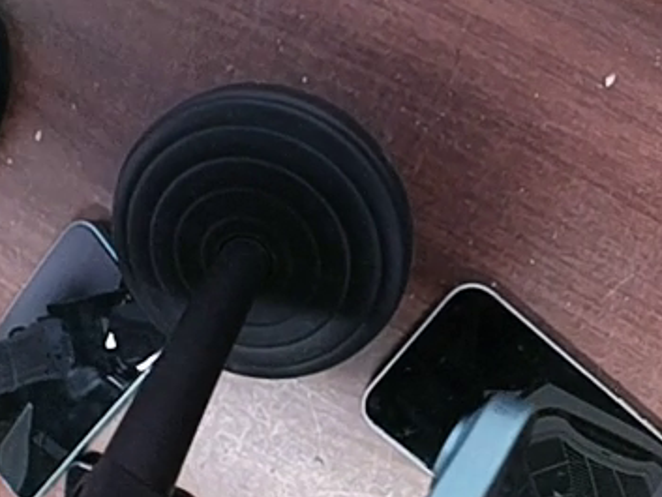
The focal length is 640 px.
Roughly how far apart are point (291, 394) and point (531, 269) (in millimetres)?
110

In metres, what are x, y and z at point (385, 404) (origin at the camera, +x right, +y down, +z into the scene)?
(0.020, 0.061, 0.244)

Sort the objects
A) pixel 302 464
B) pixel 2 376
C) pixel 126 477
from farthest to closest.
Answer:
pixel 2 376 > pixel 302 464 > pixel 126 477

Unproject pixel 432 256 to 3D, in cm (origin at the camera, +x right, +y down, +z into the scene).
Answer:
(3.9, 0.3, 24.2)

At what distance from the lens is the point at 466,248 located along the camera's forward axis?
0.239 metres

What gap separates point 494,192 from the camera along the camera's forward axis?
0.235 m

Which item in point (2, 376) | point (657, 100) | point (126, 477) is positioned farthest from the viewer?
point (2, 376)

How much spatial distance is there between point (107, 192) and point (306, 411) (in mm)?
128

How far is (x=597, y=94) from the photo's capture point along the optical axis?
223mm

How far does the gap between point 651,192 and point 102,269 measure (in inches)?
9.02

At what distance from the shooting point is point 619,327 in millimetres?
228

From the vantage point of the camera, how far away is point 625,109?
22.0cm

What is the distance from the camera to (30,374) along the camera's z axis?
0.284 meters

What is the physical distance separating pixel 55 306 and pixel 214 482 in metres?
0.107

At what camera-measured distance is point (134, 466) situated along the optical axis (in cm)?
12.1

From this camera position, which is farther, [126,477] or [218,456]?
[218,456]

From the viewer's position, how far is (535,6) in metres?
0.225

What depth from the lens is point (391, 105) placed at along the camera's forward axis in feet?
0.791

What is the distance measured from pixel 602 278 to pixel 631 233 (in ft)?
0.068

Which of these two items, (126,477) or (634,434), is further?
(634,434)

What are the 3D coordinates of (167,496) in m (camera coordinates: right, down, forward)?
(-0.035, 0.050, 0.122)

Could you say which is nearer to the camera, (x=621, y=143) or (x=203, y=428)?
(x=621, y=143)

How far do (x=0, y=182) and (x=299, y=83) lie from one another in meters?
0.159
